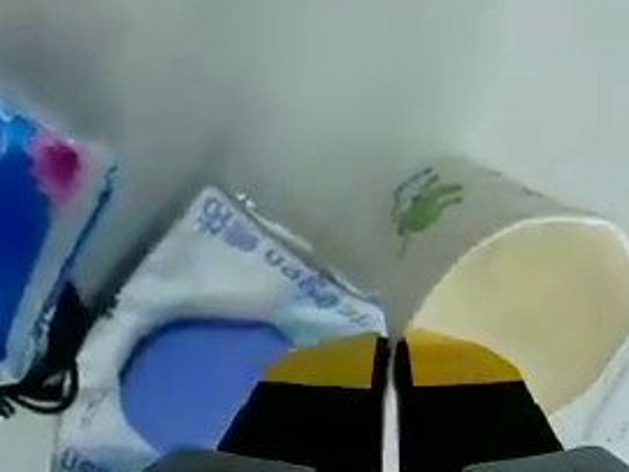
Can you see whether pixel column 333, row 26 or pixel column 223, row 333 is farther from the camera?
Pixel column 223, row 333.
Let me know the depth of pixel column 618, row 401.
28.4 cm.
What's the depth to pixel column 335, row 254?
22.8 cm.
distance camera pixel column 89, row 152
18.9 cm.
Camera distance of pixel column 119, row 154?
20.7 cm.
